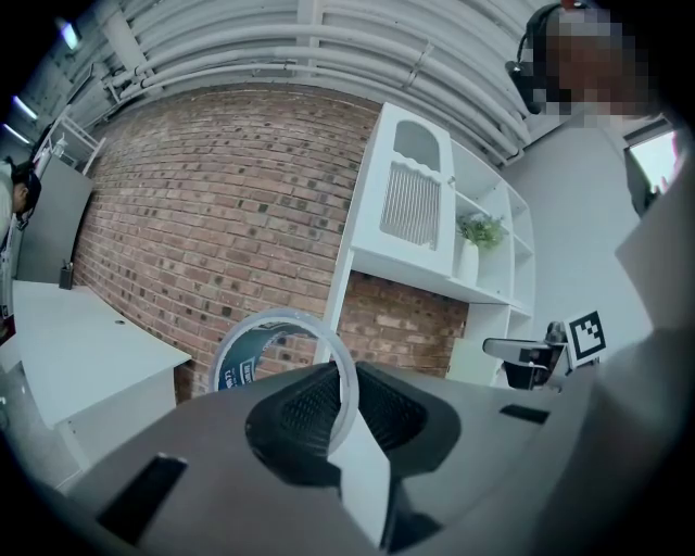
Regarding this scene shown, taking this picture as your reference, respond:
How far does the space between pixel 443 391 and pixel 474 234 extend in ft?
2.296

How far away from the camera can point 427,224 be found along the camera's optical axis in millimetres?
436

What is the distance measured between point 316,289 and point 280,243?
0.826 ft

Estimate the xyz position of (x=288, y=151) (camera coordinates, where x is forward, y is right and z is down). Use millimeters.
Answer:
(706, -306, -678)

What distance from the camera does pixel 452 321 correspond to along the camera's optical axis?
2.670 ft

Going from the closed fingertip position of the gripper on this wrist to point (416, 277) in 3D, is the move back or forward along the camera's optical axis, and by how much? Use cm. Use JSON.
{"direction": "forward", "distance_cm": 41.0}

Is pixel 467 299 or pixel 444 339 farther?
pixel 444 339

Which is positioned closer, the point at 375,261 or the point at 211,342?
the point at 375,261

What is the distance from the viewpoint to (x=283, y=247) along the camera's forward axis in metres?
0.674

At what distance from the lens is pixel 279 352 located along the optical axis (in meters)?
0.643

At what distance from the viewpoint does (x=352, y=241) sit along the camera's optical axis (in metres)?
0.383

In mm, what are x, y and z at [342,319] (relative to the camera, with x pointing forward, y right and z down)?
(699, -18, 172)

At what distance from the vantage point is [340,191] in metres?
0.739

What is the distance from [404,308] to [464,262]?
34.0cm

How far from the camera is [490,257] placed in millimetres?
651

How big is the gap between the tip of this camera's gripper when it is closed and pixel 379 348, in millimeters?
683

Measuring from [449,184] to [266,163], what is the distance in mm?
829

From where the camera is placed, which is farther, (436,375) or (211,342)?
(436,375)

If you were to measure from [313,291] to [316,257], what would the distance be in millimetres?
146

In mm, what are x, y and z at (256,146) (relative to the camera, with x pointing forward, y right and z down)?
(677, -486, -729)

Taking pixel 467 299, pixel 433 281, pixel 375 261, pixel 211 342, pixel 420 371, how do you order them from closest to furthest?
pixel 375 261 → pixel 433 281 → pixel 211 342 → pixel 467 299 → pixel 420 371

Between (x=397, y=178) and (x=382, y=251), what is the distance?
24.3cm

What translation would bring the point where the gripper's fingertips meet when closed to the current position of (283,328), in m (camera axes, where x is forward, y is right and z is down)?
(0.001, -0.053, -0.019)

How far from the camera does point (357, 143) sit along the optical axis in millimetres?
785

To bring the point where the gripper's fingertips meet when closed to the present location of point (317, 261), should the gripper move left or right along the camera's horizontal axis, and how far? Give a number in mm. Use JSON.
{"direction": "left", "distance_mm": 133}

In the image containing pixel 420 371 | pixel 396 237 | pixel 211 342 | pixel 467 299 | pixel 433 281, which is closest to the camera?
pixel 396 237

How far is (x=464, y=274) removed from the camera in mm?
553
